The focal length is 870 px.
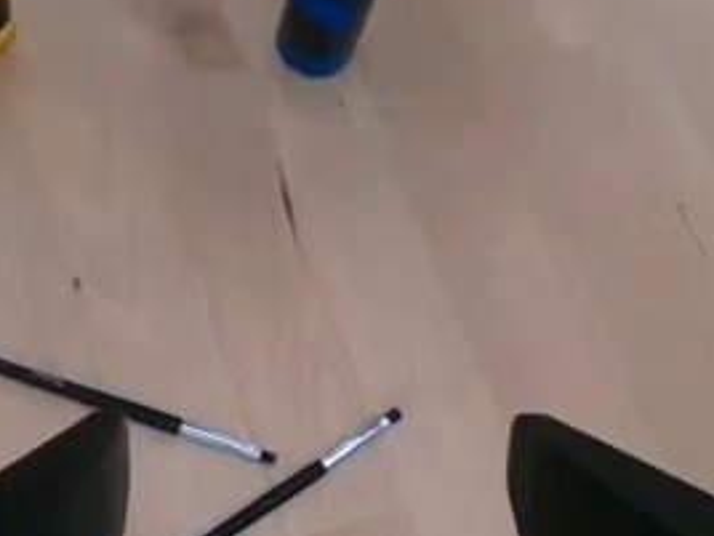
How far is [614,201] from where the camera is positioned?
383 mm

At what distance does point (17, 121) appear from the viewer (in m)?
0.33

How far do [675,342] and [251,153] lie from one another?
0.19m

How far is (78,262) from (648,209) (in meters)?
0.24

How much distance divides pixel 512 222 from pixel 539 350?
0.05 meters

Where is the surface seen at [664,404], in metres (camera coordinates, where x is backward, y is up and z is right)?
(-0.355, -0.054, 0.119)

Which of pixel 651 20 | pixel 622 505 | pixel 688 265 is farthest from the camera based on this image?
pixel 651 20

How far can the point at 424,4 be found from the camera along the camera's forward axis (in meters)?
0.40

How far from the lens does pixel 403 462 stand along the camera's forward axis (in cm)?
32.1

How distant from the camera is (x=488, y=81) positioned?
0.39 m

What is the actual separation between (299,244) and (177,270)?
49mm

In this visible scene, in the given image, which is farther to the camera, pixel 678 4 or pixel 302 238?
pixel 678 4

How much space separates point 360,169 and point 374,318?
0.209 feet

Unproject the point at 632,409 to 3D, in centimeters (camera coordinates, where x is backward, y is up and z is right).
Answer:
(-35.1, -5.5, 10.6)

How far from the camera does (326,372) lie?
0.33 metres

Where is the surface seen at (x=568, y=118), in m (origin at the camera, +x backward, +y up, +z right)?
(-0.392, 0.064, 0.090)

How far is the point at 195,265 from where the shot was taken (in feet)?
1.07

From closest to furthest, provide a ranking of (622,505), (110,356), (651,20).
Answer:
(622,505), (110,356), (651,20)

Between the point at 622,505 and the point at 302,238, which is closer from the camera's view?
the point at 622,505

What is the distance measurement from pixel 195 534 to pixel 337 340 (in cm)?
8.9

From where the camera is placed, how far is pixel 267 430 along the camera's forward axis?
1.026 ft

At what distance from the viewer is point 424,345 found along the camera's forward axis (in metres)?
0.34

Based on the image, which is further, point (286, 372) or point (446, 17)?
point (446, 17)
